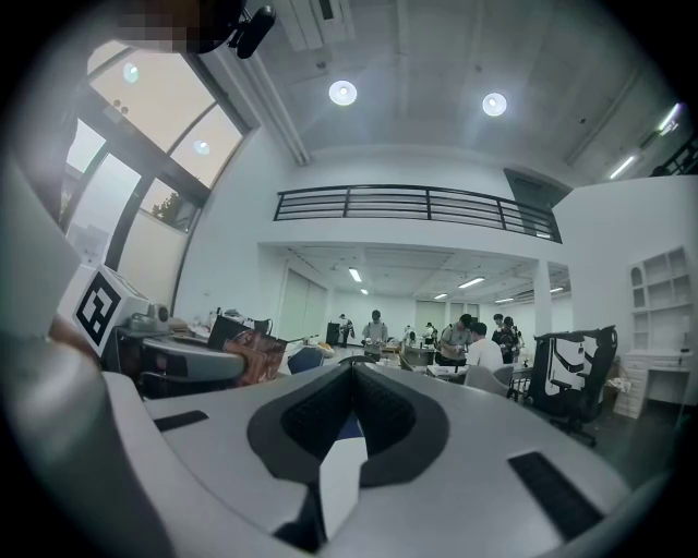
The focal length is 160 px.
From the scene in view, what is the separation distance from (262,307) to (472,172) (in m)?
6.435

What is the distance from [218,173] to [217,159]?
368mm

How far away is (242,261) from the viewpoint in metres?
3.061

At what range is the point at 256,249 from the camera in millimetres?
3411

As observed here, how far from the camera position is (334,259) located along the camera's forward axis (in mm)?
4840

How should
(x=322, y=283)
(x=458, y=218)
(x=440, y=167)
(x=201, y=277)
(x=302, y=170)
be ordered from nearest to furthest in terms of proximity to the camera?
(x=201, y=277) < (x=458, y=218) < (x=440, y=167) < (x=302, y=170) < (x=322, y=283)

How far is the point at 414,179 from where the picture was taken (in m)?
3.462

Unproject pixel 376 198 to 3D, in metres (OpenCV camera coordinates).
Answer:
(0.562, -1.761, 3.352)

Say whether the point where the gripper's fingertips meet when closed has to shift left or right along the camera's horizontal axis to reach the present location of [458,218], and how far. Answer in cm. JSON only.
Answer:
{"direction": "right", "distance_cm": 228.4}

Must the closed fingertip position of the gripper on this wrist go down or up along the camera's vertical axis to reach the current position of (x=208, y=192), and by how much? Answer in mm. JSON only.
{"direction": "up", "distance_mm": 1687}

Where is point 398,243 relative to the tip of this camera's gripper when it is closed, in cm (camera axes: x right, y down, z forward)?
(85.7, -69.6, 273.2)

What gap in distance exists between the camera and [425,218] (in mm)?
3087

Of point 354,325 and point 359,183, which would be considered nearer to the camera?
point 359,183

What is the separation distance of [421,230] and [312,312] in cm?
525.8

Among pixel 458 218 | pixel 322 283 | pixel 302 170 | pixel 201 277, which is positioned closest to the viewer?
pixel 201 277

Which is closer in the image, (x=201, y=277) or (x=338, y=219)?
(x=201, y=277)

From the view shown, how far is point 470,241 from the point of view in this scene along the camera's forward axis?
261.9cm

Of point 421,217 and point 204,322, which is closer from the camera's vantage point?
point 204,322

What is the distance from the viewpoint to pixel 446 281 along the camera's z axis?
538.5cm

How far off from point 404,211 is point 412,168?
5.026ft

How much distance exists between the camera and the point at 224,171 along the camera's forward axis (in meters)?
2.429

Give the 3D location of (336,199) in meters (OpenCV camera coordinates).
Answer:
(-0.329, -1.803, 3.500)

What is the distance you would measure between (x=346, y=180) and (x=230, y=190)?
262.9 centimetres

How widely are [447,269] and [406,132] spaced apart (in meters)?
3.822

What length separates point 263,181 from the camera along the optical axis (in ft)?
10.647

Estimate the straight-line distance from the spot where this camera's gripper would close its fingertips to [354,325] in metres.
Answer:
7.655

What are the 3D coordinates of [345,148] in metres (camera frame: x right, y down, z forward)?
(-0.161, -3.630, 3.855)
